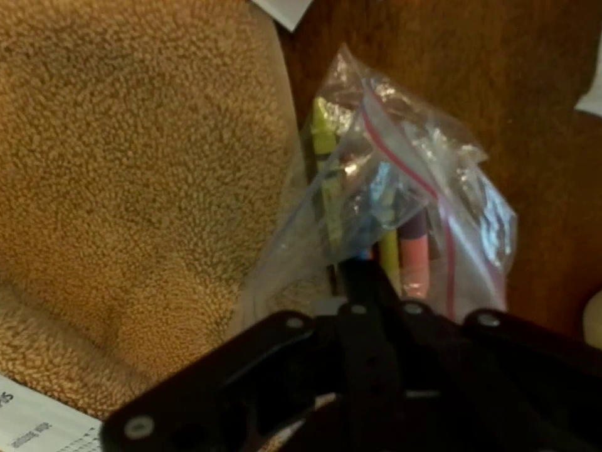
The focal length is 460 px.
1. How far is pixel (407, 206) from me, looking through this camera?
Pixel (407, 206) has a depth from the camera of 160 millimetres.
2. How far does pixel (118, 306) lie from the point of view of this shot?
Along the camera's viewing axis, pixel (118, 306) is 176 millimetres out.
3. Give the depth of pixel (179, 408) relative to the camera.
Pixel (179, 408) has a depth from the camera of 89 millimetres.
